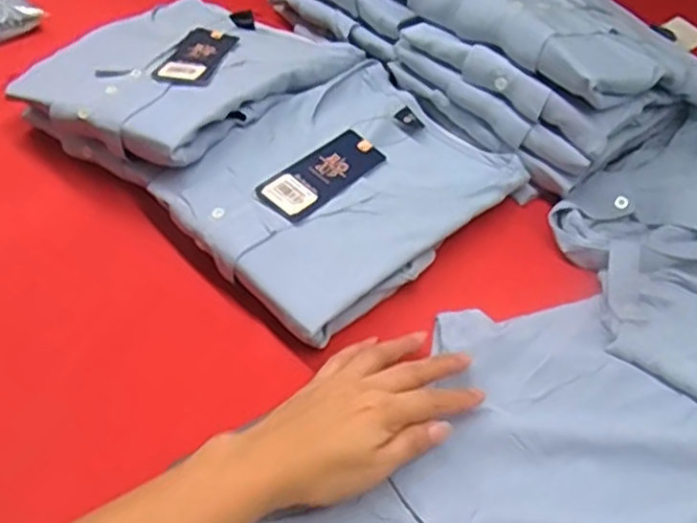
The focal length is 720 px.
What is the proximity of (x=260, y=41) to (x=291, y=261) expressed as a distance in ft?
0.947

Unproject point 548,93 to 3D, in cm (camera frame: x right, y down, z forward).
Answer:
(15.8, -13.3, 56.9)

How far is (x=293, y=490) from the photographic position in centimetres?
39.8

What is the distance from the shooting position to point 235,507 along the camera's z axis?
0.377m

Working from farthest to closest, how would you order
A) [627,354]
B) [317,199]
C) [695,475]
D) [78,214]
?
[78,214] → [317,199] → [627,354] → [695,475]

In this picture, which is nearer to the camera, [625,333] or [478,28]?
[625,333]

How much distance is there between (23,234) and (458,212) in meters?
0.373

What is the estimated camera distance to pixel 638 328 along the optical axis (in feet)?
1.685

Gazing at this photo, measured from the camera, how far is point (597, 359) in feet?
1.677

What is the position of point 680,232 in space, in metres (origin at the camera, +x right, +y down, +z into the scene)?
(0.264, -0.023, 0.570)

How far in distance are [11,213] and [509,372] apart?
0.447 meters

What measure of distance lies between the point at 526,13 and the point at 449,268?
0.209 meters

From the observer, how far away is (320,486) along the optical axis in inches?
15.98

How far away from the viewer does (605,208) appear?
610 mm

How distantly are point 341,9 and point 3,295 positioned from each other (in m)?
0.427

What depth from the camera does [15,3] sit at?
0.796 m

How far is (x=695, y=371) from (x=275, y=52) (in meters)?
0.463

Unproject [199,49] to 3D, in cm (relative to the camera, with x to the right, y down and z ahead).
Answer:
(-13.9, -19.8, 66.9)

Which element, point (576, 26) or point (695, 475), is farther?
point (576, 26)

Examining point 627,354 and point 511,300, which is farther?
point 511,300

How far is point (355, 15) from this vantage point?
731mm

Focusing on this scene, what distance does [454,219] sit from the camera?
578 millimetres

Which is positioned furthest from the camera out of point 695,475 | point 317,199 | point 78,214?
point 78,214
